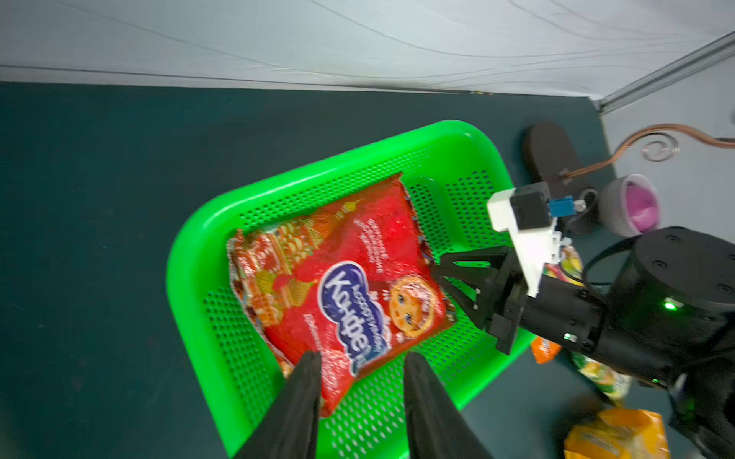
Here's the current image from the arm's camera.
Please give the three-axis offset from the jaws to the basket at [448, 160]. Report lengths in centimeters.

11.4cm right, 0.3cm up and 28.6cm forward in the gripper frame.

